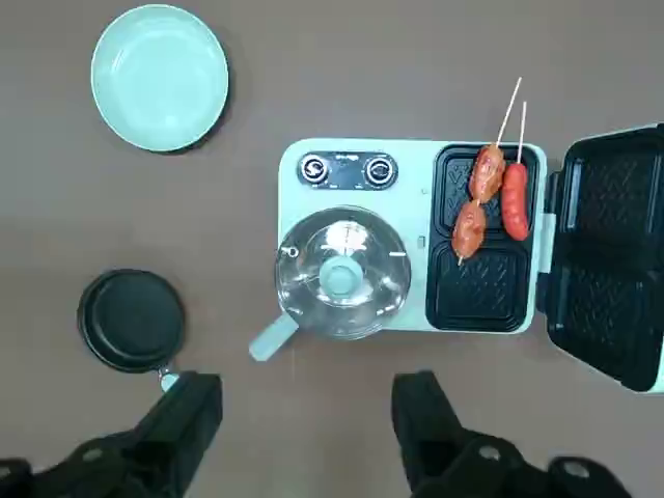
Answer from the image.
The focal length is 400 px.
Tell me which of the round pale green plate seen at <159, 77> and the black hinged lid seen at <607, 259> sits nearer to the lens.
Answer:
black hinged lid
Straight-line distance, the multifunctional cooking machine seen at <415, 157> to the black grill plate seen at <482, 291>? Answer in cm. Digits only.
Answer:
20.3
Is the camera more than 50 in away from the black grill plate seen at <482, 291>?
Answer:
No
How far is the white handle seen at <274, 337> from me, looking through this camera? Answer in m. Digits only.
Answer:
0.501
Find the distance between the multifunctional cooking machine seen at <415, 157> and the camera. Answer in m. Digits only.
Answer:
0.526
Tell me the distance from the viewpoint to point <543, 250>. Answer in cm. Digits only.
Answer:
52.7
